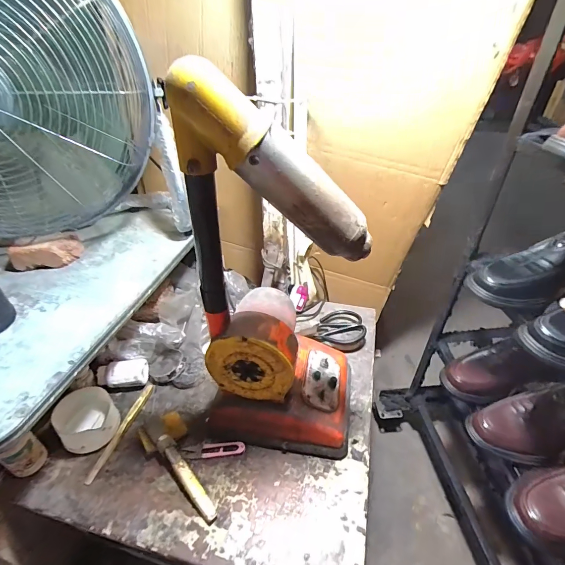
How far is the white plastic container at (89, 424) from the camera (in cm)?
57.2
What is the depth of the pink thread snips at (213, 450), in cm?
55.8
